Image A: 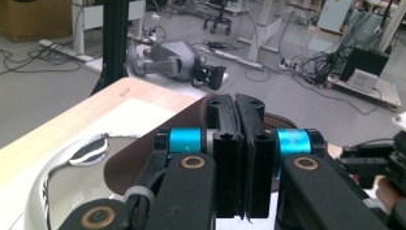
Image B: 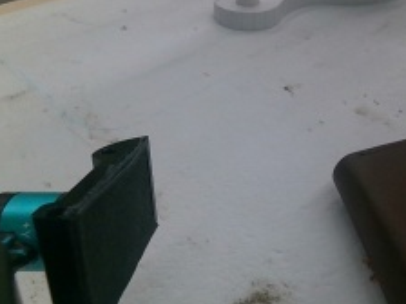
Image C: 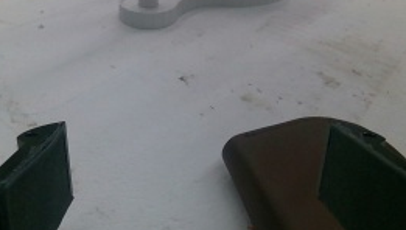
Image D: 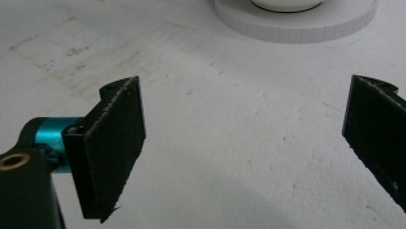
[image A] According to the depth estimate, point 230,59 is 2.761 meters from the camera.
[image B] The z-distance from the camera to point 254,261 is 0.167 meters.
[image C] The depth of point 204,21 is 0.354 meters.
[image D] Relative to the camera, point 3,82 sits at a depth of 0.257 meters.
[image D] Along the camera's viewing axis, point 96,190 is 0.078 meters out.
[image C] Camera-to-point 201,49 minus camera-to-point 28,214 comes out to 0.238 meters.
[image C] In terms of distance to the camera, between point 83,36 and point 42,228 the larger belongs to point 83,36.
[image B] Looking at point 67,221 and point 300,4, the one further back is point 300,4.
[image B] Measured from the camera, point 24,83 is 0.286 meters away.
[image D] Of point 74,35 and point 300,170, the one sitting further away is point 74,35.
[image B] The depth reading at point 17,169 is 0.223 meters.
